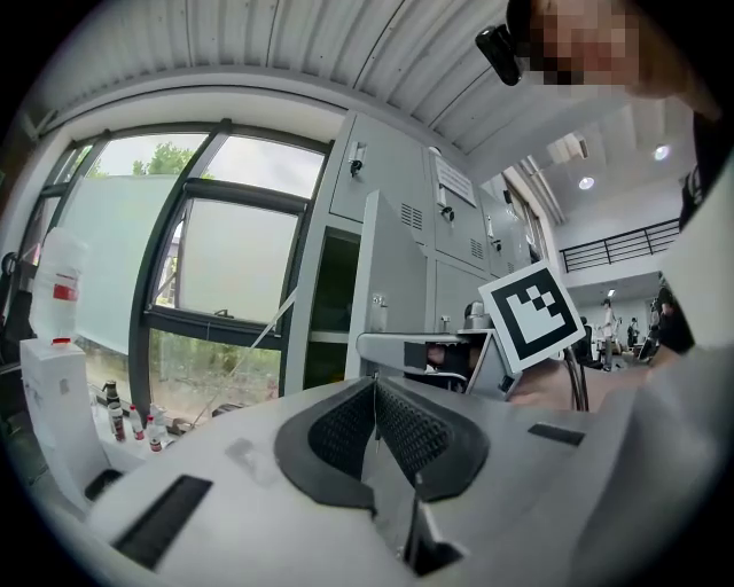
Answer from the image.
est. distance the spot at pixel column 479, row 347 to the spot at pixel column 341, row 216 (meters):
0.336
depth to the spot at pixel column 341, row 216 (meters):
0.343
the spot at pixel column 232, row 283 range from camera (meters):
0.881
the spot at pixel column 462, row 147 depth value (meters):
1.290
